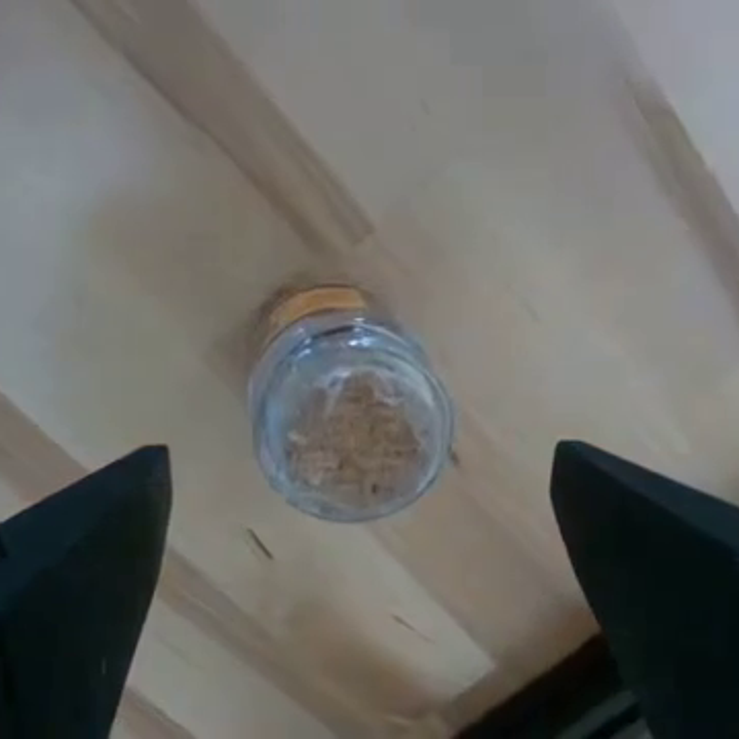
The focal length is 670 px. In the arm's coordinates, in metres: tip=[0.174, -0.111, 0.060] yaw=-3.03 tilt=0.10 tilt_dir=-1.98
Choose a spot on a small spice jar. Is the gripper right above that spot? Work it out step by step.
Small spice jar: pixel (352, 413)
Spot straight below the gripper: (367, 445)
Error right in the picture ≈ -0.003 m
Error up in the picture ≈ 0.006 m
Picture right, in the arm's axes = (cos(yaw), sin(yaw)) = (cos(-3.03), sin(-3.03)) = (-0.994, -0.111)
Picture up, in the arm's axes = (-sin(yaw), cos(yaw)) = (0.111, -0.994)
Move = error right * picture right + error up * picture up = -0.003 * (-0.994, -0.111) + 0.006 * (0.111, -0.994) = (0.004, -0.006) m
Target = tip + move = (0.174, -0.111) + (0.004, -0.006) = (0.178, -0.117) m
Distance to move = sqrt(0.004^2 + (-0.006)^2) = 0.007 m
Lined up (within 0.02 m)? 0.007 < 0.02, so yes
